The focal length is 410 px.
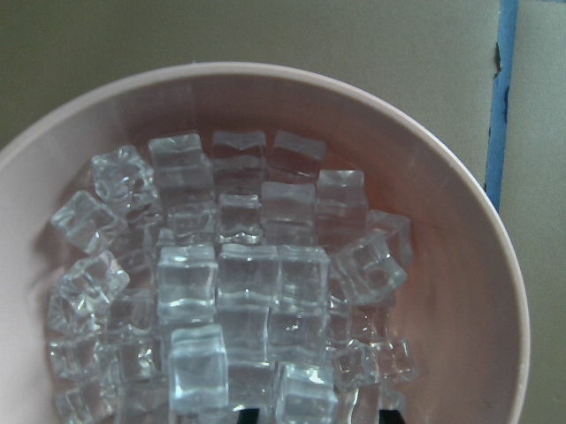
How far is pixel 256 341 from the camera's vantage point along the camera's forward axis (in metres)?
0.173

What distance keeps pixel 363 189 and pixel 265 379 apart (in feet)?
0.301

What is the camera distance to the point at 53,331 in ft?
0.579

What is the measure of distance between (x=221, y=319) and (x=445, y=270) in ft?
0.316

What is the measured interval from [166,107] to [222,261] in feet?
0.213

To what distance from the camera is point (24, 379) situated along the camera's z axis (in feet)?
0.554

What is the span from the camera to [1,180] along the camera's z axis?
122mm

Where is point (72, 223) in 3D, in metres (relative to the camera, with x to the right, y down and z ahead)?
(-0.085, 0.005, 0.164)

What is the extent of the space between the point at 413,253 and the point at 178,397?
12.0cm

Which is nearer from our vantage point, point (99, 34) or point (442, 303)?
point (442, 303)

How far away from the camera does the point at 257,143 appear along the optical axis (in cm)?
17.5

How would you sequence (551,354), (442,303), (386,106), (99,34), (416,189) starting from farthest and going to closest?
(551,354), (99,34), (442,303), (416,189), (386,106)

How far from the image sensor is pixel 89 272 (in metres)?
0.170

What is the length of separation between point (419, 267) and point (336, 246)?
0.043m

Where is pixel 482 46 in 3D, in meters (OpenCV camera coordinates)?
(0.108, -0.090, 0.223)

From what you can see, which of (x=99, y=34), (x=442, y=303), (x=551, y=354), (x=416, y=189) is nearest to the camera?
(x=416, y=189)

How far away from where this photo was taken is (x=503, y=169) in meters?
0.235

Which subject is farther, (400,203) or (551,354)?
(551,354)

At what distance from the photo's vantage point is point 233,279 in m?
0.169

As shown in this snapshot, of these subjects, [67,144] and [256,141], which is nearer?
[67,144]

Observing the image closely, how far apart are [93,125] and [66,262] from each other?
6.9cm

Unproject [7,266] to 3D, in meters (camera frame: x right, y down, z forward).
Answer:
(-0.103, 0.021, 0.152)

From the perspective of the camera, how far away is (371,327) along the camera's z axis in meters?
0.192
